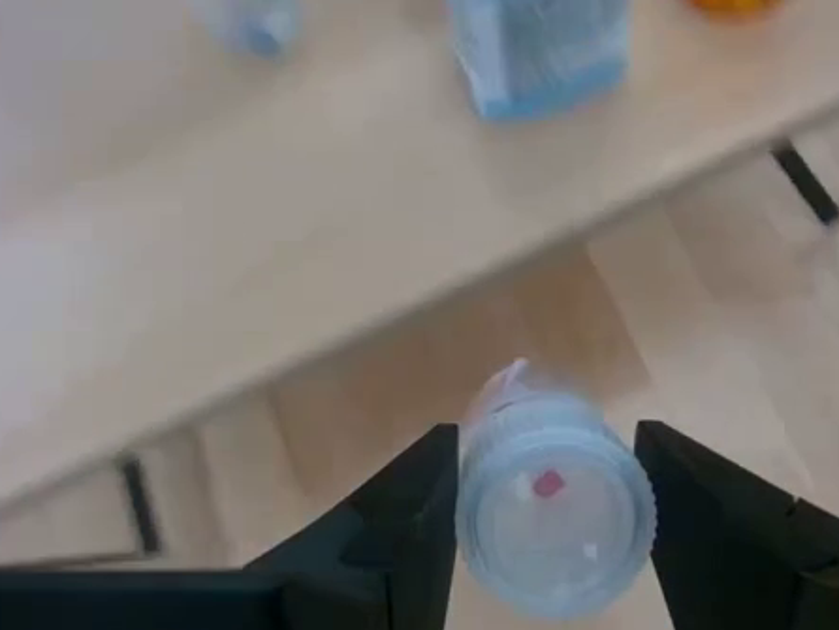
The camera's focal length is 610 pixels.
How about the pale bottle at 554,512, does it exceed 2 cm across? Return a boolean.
true
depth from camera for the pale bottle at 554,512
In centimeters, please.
Close to 9.4 cm.
